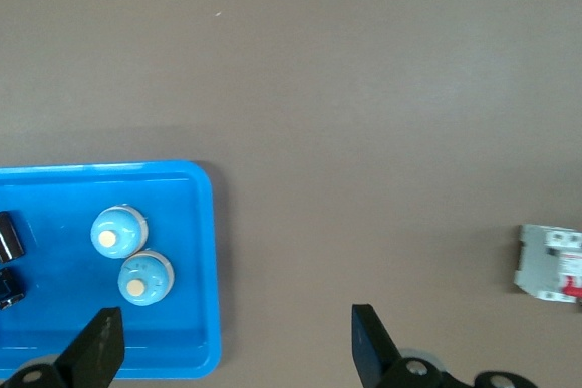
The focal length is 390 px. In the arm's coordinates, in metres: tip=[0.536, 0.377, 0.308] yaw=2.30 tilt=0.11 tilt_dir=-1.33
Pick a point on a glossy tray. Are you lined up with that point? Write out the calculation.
Glossy tray: pixel (52, 202)
Where the gripper would land: (277, 204)
Error right in the image: about -0.284 m
Error up in the image: about 0.002 m
Image right, in the arm's axes = (cos(yaw), sin(yaw)) = (cos(2.30), sin(2.30)) = (-0.666, 0.746)
Image up, in the arm's axes = (-sin(yaw), cos(yaw)) = (-0.746, -0.666)
Move = error right * image right + error up * image up = -0.284 * (-0.666, 0.746) + 0.002 * (-0.746, -0.666) = (0.188, -0.213) m
Target = tip + move = (0.536, 0.377) + (0.188, -0.213) = (0.724, 0.164) m
Distance to move = sqrt(0.188^2 + (-0.213)^2) = 0.284 m
Lined up (within 0.02 m)? 0.284 >= 0.02, so no
